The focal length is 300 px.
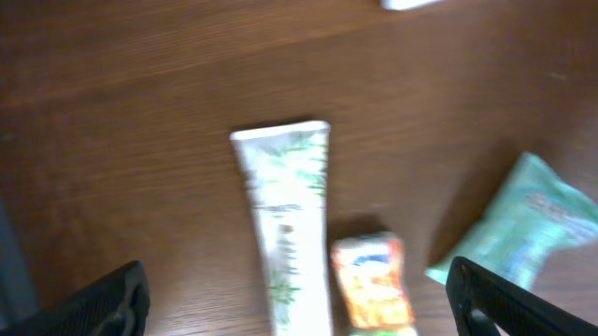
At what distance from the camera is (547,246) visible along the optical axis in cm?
23.0

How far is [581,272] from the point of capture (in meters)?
0.26

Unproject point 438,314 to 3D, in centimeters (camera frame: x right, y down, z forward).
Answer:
(12.8, 13.5, 27.9)

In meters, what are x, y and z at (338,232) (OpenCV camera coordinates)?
(0.035, 0.058, 0.275)

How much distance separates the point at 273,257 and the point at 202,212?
8.2cm

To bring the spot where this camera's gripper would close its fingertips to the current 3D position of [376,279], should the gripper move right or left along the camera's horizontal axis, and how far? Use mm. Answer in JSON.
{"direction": "right", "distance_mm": 63}

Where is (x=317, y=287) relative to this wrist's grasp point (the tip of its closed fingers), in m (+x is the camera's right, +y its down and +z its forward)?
(0.015, 0.061, 0.148)

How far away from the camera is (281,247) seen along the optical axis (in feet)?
0.81

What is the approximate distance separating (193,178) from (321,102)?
0.14 meters

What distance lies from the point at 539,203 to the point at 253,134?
0.23 metres

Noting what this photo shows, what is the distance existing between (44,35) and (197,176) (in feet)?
0.62

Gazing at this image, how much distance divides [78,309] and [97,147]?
26.5cm

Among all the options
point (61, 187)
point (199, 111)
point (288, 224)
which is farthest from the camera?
point (61, 187)

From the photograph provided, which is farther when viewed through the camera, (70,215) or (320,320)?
(70,215)

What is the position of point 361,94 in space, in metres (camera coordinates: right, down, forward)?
(0.052, -0.063, 0.257)

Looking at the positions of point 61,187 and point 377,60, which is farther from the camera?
point 61,187

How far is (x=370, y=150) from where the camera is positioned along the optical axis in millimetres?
263

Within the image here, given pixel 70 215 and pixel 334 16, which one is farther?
pixel 70 215

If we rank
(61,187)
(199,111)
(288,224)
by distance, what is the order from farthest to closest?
(61,187) → (199,111) → (288,224)

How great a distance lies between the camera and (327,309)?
0.850 feet

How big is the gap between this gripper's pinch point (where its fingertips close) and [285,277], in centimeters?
16.0

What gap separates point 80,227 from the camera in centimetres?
29.7

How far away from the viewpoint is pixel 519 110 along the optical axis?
0.25 m

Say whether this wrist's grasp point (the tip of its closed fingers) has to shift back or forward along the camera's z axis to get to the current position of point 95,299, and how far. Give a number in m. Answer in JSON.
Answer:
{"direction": "back", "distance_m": 0.024}

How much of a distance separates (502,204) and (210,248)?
255 mm

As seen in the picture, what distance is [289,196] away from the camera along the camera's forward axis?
0.24 metres

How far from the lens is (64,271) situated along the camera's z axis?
30.5 cm
